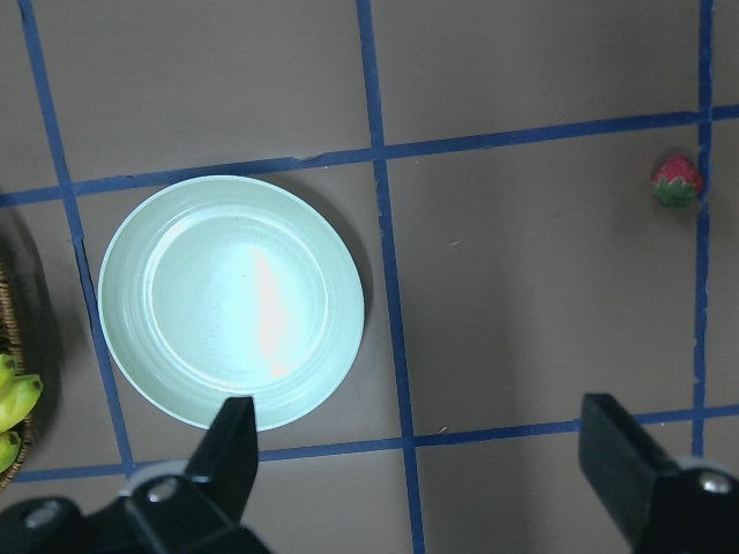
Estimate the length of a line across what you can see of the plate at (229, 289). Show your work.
Physical size ~ 19.8 cm
Opposite edges: (99, 302), (363, 302)
Apparent size = 363 - 99 = 264 px
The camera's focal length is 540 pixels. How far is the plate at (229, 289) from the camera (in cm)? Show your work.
Distance from the camera = focal length * physical size / apparent size = 540 * 19.8 / 264 = 40.5 cm
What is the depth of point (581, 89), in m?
0.39
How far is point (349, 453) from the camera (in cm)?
45.6
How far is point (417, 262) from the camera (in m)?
0.42
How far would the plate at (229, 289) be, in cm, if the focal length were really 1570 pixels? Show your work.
Distance from the camera = focal length * physical size / apparent size = 1570 * 19.8 / 264 = 117.8 cm
